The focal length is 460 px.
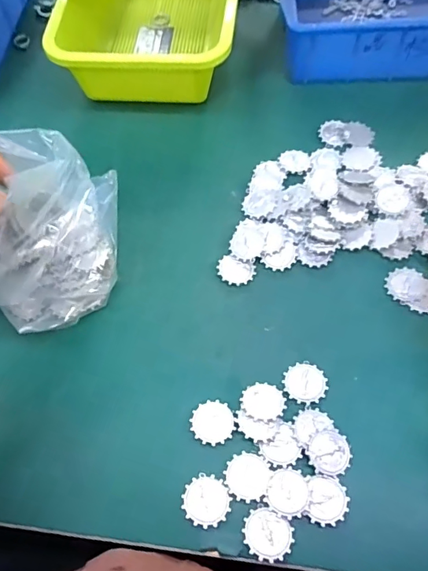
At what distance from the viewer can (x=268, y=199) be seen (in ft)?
1.475

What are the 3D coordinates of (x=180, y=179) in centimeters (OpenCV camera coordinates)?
(-3.5, -11.0, 47.9)

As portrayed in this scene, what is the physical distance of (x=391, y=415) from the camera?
0.357m

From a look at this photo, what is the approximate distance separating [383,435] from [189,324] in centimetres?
17.5

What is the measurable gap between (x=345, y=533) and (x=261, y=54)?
515 mm

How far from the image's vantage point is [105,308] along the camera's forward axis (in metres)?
0.403

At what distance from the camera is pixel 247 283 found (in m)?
0.413

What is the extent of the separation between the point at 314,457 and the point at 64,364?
0.702 ft

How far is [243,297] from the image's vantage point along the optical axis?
0.407 meters

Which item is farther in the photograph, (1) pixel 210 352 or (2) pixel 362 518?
(1) pixel 210 352

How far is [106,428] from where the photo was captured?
35.9cm

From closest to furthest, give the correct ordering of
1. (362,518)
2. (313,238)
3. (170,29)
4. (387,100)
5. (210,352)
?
(362,518) < (210,352) < (313,238) < (387,100) < (170,29)

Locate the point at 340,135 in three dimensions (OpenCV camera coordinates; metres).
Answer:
(0.132, -0.156, 0.492)

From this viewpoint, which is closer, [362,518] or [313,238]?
[362,518]

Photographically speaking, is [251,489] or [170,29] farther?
[170,29]

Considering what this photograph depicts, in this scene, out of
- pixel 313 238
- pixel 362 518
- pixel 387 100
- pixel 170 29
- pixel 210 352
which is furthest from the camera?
pixel 170 29

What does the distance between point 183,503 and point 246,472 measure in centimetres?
5.0

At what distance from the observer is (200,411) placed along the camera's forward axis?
0.356 metres

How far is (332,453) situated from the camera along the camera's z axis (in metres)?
0.336

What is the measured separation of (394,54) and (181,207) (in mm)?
286

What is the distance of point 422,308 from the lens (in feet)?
1.294

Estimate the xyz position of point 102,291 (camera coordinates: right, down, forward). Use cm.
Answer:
(-9.7, 0.5, 39.5)

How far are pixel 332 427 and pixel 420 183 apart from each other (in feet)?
0.831
